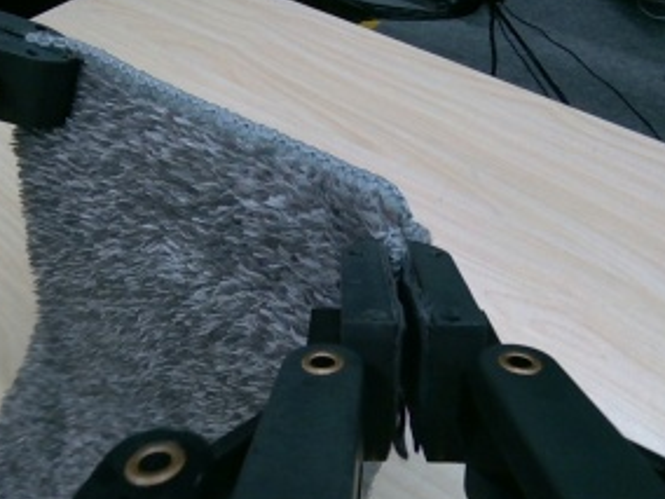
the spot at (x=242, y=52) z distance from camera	0.404 m
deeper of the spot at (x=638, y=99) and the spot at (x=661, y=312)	The spot at (x=638, y=99)
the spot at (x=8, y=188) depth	0.324 m
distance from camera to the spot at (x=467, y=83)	0.366 m
